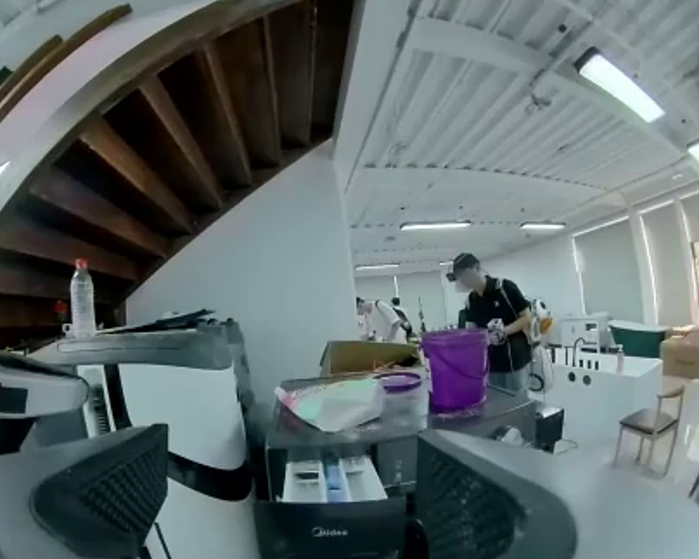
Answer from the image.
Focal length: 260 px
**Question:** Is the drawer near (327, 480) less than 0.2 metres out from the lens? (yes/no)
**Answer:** No

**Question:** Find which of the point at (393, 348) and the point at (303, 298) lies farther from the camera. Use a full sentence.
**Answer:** Of the point at (393, 348) and the point at (303, 298), the one sitting further away is the point at (303, 298).

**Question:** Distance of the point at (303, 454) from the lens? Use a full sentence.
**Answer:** The point at (303, 454) sits 0.41 metres from the camera.

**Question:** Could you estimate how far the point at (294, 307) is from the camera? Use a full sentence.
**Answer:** From the look of it, the point at (294, 307) is 1.82 metres from the camera.

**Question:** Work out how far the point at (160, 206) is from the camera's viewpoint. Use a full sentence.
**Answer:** The distance between the camera and the point at (160, 206) comes out to 1.19 metres.

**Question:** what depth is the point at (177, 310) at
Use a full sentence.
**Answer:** The point at (177, 310) is at a depth of 1.56 metres.

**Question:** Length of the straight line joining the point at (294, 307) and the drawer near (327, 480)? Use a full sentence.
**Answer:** Measured point to point, the point at (294, 307) and the drawer near (327, 480) are 1.50 metres apart.

